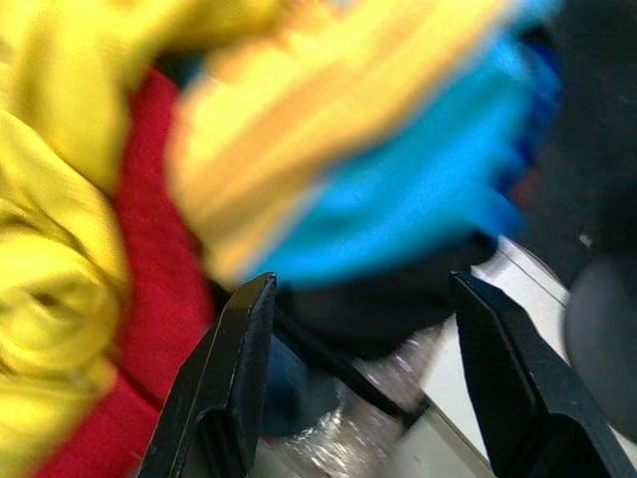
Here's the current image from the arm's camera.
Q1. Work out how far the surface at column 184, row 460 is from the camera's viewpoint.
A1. about 6.1 centimetres

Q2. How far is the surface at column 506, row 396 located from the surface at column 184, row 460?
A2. about 5.9 centimetres

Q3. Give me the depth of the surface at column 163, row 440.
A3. about 6.4 centimetres

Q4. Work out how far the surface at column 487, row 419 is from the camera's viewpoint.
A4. about 8.6 centimetres

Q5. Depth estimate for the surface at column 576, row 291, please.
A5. about 61.4 centimetres

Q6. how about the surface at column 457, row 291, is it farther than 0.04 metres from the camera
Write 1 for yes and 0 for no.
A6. 1

